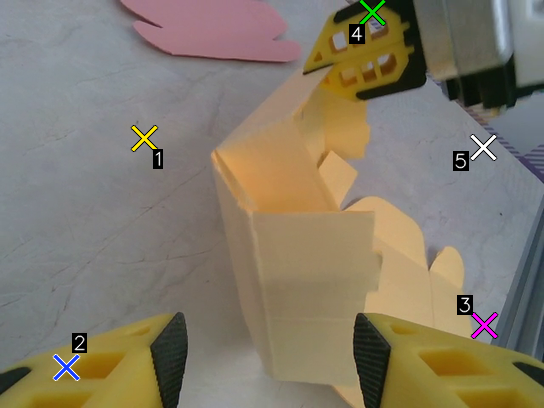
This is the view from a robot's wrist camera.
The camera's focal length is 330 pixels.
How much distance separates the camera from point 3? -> 0.301 m.
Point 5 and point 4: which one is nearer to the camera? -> Point 4.
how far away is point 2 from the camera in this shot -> 0.064 m.
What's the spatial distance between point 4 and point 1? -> 0.182 m.
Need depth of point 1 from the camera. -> 0.261 m.
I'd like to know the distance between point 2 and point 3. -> 0.344 m.
